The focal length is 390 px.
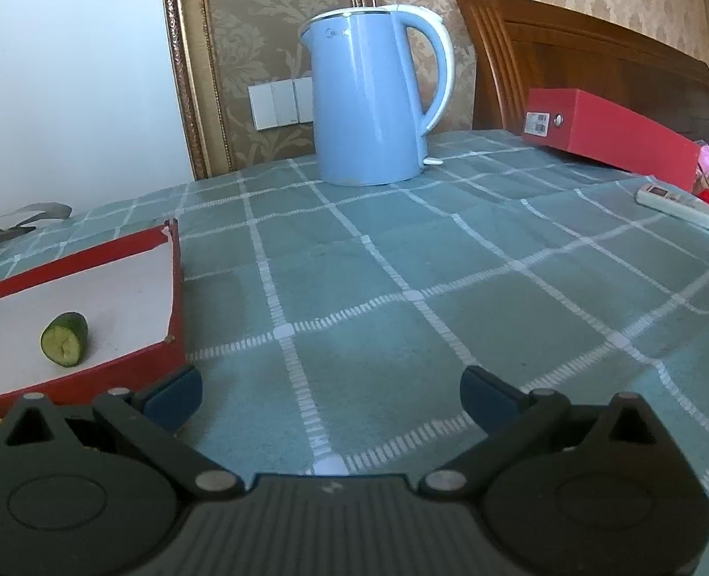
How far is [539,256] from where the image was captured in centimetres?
28.8

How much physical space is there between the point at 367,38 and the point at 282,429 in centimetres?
43.8

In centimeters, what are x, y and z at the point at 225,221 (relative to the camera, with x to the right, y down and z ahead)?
(-14.4, -7.4, 42.1)

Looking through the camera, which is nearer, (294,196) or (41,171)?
(294,196)

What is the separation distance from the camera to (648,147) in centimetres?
45.8

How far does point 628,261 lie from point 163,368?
1.117 feet

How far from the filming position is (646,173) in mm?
476

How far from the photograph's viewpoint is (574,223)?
33.5 centimetres

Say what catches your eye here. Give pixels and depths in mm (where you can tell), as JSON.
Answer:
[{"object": "remote", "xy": [679, 208]}, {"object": "red box", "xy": [606, 134], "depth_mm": 458}, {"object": "tray", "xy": [174, 302], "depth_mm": 212}, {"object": "blue kettle", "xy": [369, 97], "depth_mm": 440}]

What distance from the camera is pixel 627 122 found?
1.464 feet

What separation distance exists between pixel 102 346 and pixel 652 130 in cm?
74.0

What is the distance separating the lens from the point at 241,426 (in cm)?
17.4

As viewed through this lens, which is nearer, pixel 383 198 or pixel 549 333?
pixel 549 333

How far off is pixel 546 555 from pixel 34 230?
0.79 metres

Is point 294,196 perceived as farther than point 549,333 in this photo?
Yes

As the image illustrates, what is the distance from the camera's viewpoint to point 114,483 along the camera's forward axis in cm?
4.9

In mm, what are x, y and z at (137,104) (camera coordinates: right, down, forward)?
(-438, -372, 644)

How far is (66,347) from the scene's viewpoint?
20.7 centimetres
